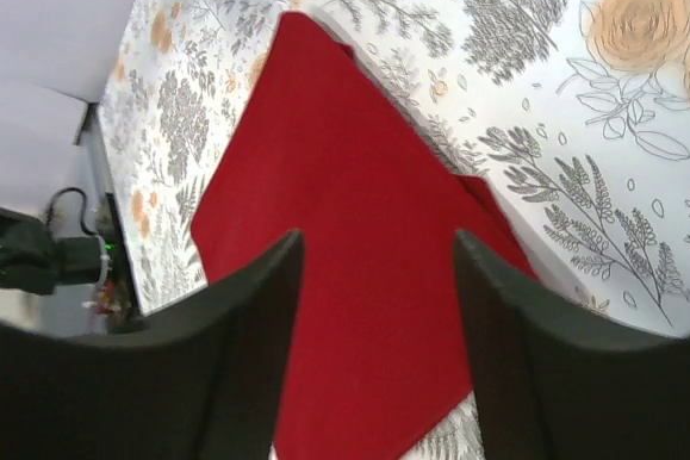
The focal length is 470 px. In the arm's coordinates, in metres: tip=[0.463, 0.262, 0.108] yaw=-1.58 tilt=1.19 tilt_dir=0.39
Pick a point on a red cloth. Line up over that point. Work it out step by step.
Red cloth: at (324, 161)
Going straight down, the gripper lands at: (518, 243)
Gap right in the image ≈ -0.122 m
Gap up in the image ≈ 0.053 m
Image right, in the arm's axes = (cos(yaw), sin(yaw)) = (cos(-1.58), sin(-1.58)) = (-0.009, -1.000)
Image up, in the arm's axes = (-sin(yaw), cos(yaw)) = (1.000, -0.009)
Move = gap right · image right + gap up · image up = -0.122 · (-0.009, -1.000) + 0.053 · (1.000, -0.009) = (0.054, 0.122) m
Target = tip + move = (0.463, 0.262) + (0.054, 0.122) = (0.517, 0.384) m
Distance to move = √(0.054² + 0.122²) = 0.133 m
Lined up before the move (within 0.02 m)? 0.133 ≥ 0.02, so no
